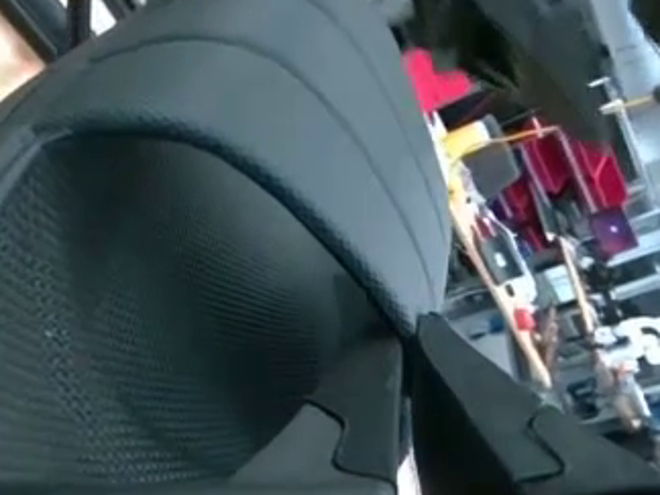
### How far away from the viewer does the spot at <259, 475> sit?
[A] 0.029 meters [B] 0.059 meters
[B] 0.059 meters

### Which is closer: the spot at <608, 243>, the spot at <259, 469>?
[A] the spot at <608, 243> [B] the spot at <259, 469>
[B] the spot at <259, 469>

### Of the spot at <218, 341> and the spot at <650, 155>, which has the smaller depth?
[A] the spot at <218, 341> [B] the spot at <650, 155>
[A] the spot at <218, 341>

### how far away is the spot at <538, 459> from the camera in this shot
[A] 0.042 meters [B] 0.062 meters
[B] 0.062 meters

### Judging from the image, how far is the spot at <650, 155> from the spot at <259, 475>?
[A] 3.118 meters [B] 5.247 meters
[B] 5.247 meters

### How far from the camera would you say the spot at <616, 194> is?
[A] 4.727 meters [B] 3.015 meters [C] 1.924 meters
[A] 4.727 meters

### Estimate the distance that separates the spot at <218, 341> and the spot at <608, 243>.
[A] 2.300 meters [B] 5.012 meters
[B] 5.012 meters

